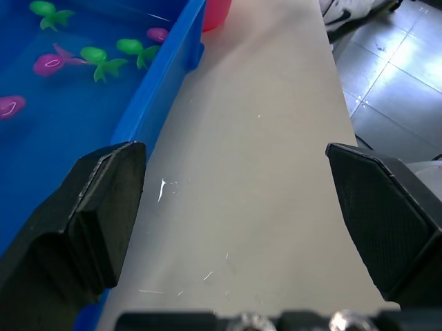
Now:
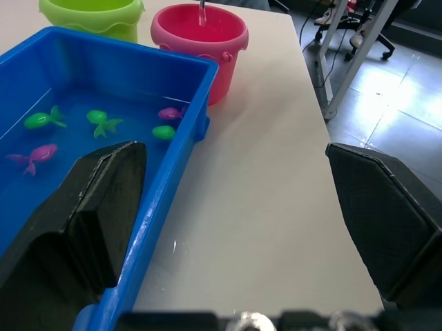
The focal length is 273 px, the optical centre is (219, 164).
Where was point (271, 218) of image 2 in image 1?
[270, 159]
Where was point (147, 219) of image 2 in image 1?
hidden
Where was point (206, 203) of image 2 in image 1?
[197, 138]
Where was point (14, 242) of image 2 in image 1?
on the gripper
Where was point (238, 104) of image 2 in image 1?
[237, 34]
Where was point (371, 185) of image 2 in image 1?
on the gripper
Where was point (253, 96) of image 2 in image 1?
[254, 26]
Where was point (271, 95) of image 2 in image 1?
[275, 27]
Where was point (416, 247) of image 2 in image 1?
on the gripper
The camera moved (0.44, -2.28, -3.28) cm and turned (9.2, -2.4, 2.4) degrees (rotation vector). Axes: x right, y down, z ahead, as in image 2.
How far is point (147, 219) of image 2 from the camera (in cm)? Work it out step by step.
Same point in image 1: hidden, so can't triangulate
Depth by eye: about 17.7 cm
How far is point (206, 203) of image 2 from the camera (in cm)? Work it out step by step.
Same point in image 1: (197, 138)
Lens distortion: small
Corrected for the turn = (197, 138) rotated by (-9.2, 2.4, -2.4) degrees = (208, 183)
Shift in y = 183 - 203 = -20 px
Pixels from centre = 183 - 164 = 19 px
Depth = (focal length * move down - pixels from centre * move ahead) / shift = (273 * (-2.28) - 19 * (-3.28)) / (-20) = (-622.44 - (-62.32)) / (-20) = -560.12 / (-20) = 28.0 cm
